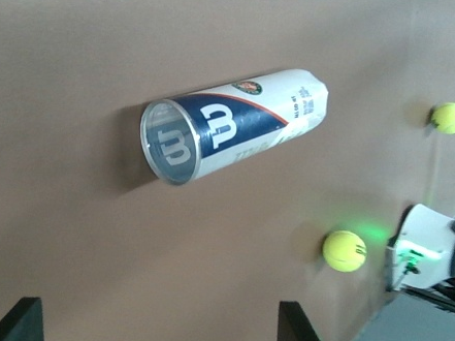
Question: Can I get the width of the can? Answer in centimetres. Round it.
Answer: About 7 cm across.

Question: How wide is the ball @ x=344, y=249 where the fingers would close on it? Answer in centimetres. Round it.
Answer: 6 cm wide.

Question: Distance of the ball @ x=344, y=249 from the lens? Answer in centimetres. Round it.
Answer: 64 cm from the camera.

